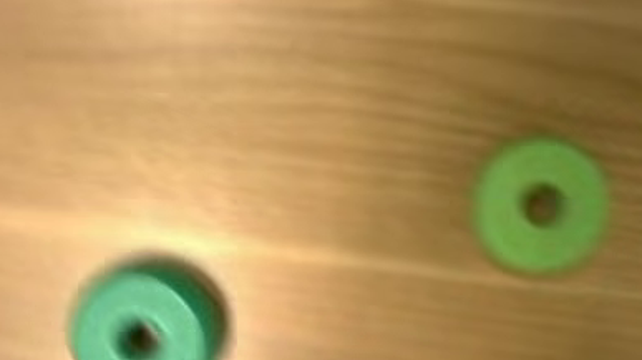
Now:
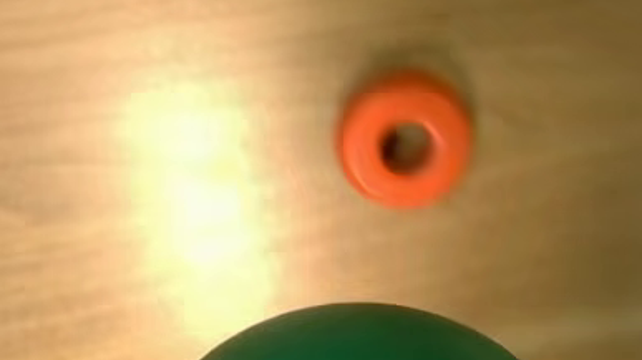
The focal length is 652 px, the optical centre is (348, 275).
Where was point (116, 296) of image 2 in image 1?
out of view
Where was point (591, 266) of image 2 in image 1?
out of view
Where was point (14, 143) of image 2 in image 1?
[39, 352]
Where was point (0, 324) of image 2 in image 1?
out of view
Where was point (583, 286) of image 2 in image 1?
out of view
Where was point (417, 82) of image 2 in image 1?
out of view
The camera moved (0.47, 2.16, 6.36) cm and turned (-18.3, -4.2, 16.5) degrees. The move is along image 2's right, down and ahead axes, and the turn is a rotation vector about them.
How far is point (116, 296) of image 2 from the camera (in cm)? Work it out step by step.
Same point in image 1: out of view, so can't triangulate
Estimated depth ≈ 24.0 cm
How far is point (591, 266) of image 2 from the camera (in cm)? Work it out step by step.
Same point in image 1: out of view, so can't triangulate
Estimated depth ≈ 24.2 cm
